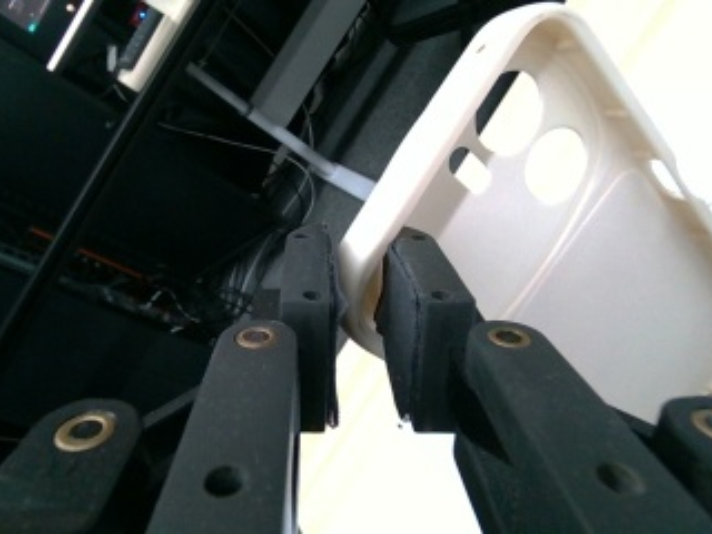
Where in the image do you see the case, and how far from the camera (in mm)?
(570, 248), 160 mm

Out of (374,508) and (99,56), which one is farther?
(99,56)

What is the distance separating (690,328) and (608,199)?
62 mm

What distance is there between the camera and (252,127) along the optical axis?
1.673 metres

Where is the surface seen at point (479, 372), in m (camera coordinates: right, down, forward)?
(0.018, 0.015, 0.071)

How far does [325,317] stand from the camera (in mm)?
83

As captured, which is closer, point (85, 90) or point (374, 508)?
point (374, 508)

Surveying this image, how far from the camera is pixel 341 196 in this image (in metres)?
1.572

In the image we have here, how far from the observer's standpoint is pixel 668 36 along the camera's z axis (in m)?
0.268

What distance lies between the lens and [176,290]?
1.734m

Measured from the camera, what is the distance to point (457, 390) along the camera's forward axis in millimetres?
81

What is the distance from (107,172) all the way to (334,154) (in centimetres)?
100.7

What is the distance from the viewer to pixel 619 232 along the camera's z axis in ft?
0.538

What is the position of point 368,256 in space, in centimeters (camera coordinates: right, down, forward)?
(0.2, -0.2, 10.3)

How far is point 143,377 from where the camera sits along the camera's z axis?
127.4 cm

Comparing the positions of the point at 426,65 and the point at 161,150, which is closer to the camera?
the point at 161,150

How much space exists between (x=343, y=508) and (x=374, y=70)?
1.695 metres

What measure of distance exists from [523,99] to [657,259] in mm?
222
